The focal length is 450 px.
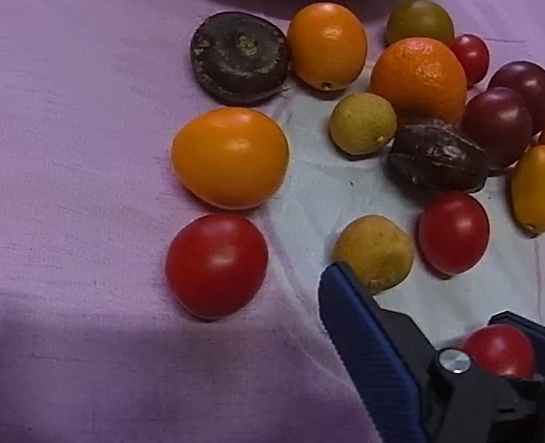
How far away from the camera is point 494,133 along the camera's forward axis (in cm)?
18.9

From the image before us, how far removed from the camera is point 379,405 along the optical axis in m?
0.089

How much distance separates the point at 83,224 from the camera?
0.140 metres

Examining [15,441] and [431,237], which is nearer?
[15,441]

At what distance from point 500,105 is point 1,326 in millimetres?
220

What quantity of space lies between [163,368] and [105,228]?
1.98 inches

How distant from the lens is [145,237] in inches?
5.73

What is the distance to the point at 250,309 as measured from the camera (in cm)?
14.6

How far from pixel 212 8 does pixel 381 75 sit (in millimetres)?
92

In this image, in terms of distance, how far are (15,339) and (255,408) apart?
0.076 meters

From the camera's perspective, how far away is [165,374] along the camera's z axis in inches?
5.06

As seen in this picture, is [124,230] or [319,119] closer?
[124,230]

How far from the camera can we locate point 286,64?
0.592 feet

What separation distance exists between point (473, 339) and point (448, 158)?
0.066 metres

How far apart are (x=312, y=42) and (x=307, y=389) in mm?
134

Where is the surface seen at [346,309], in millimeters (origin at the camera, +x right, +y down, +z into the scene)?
(19, 21, 108)

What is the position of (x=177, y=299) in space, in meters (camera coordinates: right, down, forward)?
(-0.027, 0.023, 0.128)

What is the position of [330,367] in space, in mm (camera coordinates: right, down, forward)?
(21, 49, 145)

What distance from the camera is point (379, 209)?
0.592ft

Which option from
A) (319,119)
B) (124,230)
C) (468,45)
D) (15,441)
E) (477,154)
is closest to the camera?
(15,441)

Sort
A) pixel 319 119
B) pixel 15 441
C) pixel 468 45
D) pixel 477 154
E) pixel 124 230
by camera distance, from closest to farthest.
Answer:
pixel 15 441 < pixel 124 230 < pixel 477 154 < pixel 319 119 < pixel 468 45

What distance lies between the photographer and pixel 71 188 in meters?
0.144
